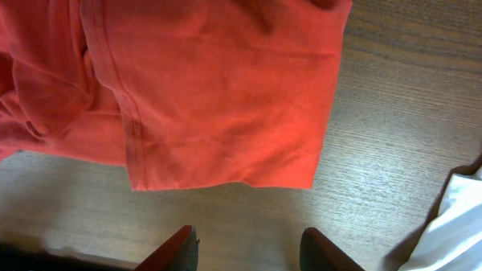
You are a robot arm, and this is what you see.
Give me the in-plane correction for aiming the gripper at the fabric at pixel (458, 260). (Unit: centimetres) Just the number. Positive means right and up.
[21.3, -14.6]
Advance the TCP 20 cm along its approach direction: would it remain short of the fabric at pixel (458, 260)? (Y/N)
N
